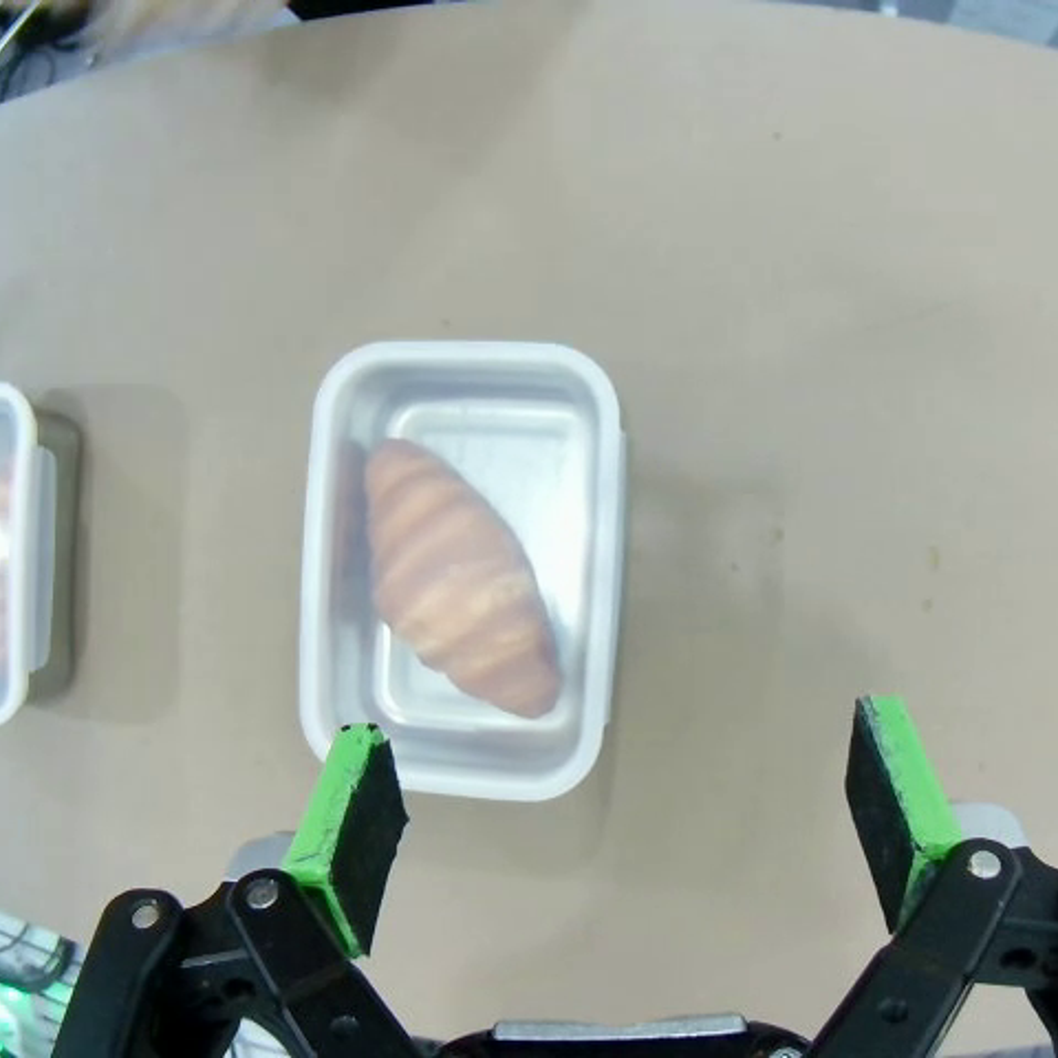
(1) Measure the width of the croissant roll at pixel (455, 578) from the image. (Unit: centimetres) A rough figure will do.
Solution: 7cm
